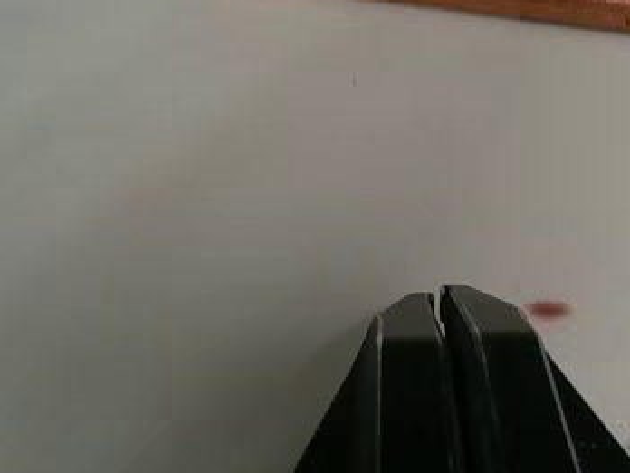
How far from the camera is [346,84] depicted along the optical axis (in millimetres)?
125

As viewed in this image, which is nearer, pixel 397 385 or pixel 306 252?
pixel 397 385

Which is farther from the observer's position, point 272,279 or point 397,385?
point 272,279

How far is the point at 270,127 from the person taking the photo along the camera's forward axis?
0.122m

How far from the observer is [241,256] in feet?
0.366

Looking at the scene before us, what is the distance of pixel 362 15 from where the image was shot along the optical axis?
132 mm

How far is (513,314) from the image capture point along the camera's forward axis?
0.255 feet

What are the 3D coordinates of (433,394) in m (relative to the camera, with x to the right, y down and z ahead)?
(0.011, 0.015, 0.067)

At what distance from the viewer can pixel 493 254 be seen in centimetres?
10.8

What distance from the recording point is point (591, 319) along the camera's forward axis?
104 mm

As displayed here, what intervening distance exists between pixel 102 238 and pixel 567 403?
76 mm

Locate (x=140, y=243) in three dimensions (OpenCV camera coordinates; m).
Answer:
(-0.026, 0.001, 0.113)

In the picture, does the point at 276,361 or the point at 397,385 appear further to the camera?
the point at 276,361

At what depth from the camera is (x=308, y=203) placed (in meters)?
0.115

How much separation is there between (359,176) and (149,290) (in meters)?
0.037

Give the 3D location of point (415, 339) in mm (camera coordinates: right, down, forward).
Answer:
(11, 11, 74)

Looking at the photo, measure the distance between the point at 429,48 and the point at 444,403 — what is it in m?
0.081

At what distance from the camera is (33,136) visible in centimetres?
12.2
